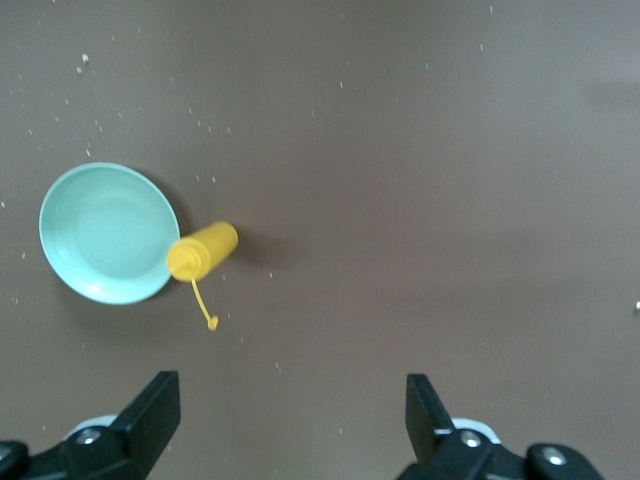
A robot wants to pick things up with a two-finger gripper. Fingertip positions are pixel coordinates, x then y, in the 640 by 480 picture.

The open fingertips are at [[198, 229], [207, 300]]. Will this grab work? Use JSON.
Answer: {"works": false, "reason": "slips"}

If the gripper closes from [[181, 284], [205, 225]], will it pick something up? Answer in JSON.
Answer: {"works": true}

